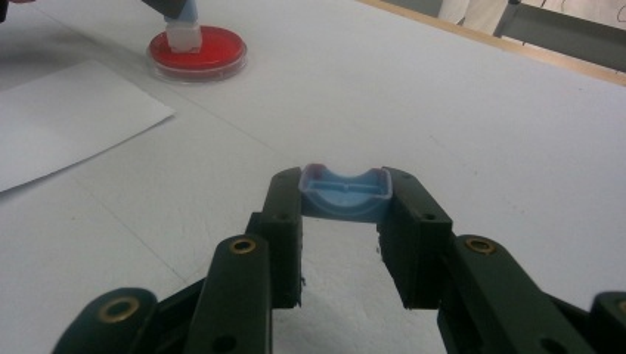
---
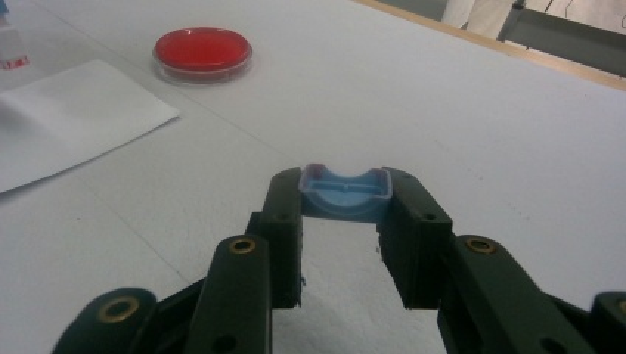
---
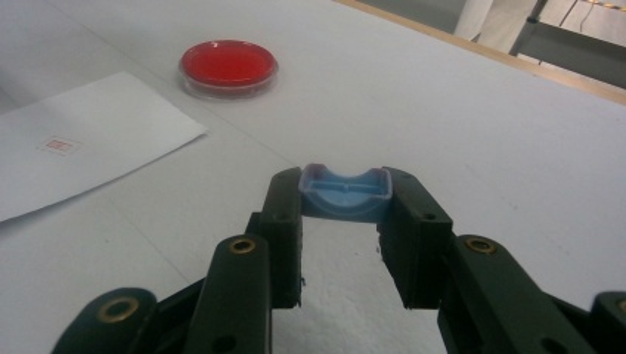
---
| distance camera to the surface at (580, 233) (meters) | 0.19 |
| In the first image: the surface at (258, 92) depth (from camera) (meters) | 0.25 |
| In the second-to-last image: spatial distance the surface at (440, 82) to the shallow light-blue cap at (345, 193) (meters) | 0.26 |
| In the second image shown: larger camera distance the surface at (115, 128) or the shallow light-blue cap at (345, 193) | surface at (115, 128) |
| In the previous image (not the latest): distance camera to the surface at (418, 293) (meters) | 0.07 |
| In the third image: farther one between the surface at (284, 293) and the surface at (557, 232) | surface at (557, 232) |
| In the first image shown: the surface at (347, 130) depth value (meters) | 0.23 |
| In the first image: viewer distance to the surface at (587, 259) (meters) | 0.17 |
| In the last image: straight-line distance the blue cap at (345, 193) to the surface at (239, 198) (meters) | 0.11 |
